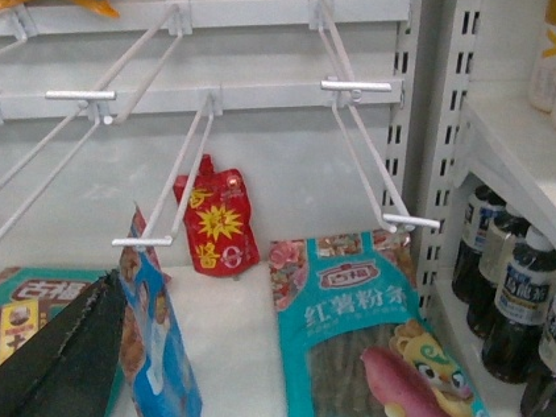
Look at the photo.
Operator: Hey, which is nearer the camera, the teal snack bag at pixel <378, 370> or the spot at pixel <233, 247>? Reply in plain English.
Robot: The teal snack bag at pixel <378, 370> is closest.
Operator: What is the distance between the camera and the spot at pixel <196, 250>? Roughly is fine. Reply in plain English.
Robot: The spot at pixel <196, 250> sits about 73 cm away.
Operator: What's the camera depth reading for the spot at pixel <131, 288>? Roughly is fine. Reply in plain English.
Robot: 44 cm, roughly.
